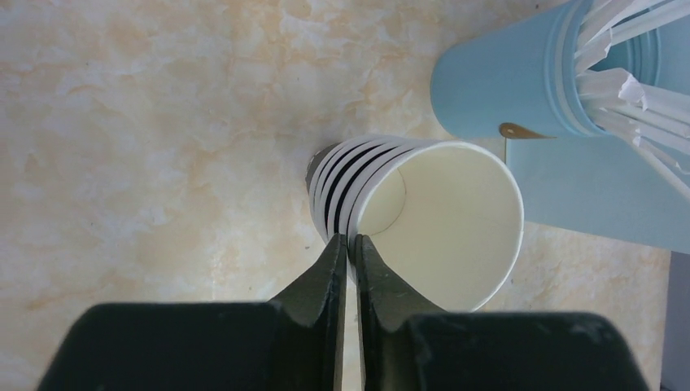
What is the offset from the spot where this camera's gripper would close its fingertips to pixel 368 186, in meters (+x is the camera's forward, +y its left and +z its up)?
(0.001, -0.007, 0.023)

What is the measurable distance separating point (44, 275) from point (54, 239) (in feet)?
0.09

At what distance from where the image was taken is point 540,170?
38.7 cm

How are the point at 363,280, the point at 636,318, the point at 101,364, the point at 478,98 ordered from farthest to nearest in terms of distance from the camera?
the point at 636,318
the point at 478,98
the point at 363,280
the point at 101,364

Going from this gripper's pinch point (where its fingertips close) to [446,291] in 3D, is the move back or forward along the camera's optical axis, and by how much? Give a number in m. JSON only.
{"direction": "forward", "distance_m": 0.040}

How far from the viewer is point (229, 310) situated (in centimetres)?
3.3

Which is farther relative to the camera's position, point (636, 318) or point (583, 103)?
point (636, 318)

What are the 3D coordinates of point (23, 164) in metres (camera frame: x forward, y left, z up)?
(0.249, 0.234, 0.022)

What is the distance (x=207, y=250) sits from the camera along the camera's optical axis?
30.6 cm

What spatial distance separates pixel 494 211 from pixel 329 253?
0.338 ft

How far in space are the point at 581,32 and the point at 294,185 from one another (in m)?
0.25

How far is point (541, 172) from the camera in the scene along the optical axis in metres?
0.39

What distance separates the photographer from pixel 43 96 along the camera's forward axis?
24.8 centimetres

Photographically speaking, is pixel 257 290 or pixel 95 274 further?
pixel 257 290

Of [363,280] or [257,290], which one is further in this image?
[257,290]

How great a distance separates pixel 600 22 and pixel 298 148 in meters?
0.24

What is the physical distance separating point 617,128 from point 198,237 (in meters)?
0.33

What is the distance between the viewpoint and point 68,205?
262mm

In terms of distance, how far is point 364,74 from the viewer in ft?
1.12

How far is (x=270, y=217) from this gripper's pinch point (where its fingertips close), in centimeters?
19.0

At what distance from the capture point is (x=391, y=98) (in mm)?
358

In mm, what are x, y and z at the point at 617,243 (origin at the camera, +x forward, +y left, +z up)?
(543, -417, -74)

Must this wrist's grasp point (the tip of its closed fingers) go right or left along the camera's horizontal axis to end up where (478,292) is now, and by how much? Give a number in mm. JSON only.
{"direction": "right", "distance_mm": 65}

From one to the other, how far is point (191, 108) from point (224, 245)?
0.391 ft

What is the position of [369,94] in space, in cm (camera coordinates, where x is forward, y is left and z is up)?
(34.8, -1.9, 9.9)

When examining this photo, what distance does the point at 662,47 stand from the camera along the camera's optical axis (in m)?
0.27

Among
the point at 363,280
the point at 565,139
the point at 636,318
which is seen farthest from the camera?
the point at 636,318
